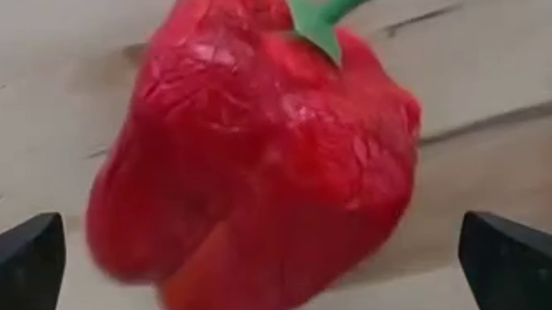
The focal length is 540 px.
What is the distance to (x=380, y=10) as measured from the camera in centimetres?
15.2

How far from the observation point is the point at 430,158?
0.166 meters

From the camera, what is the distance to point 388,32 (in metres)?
0.154

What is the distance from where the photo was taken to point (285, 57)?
106 millimetres

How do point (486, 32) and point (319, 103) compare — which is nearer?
point (319, 103)

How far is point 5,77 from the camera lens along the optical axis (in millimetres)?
150

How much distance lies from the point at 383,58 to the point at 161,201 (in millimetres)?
81

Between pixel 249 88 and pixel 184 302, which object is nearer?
pixel 249 88

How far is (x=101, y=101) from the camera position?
15.4cm

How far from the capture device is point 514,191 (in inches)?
6.76

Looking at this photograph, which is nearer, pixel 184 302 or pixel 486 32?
pixel 184 302

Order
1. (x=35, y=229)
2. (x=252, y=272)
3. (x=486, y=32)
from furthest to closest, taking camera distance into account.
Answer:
(x=486, y=32), (x=252, y=272), (x=35, y=229)

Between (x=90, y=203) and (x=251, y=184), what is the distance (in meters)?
0.038

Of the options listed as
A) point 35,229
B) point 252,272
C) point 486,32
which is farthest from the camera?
point 486,32

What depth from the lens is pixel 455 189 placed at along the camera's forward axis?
170 millimetres

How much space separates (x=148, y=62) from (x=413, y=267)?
0.116 meters

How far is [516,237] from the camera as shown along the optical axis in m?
0.096

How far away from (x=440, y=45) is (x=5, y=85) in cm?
12.6

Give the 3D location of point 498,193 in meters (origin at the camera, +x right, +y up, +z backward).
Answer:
(0.067, -0.012, -0.171)

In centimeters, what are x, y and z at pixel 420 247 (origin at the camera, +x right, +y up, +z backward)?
(4.5, -2.9, -17.6)

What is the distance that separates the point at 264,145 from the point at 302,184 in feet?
0.034

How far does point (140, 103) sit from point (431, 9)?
0.304 ft

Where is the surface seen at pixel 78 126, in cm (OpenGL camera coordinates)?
(-5.9, 0.8, -15.6)
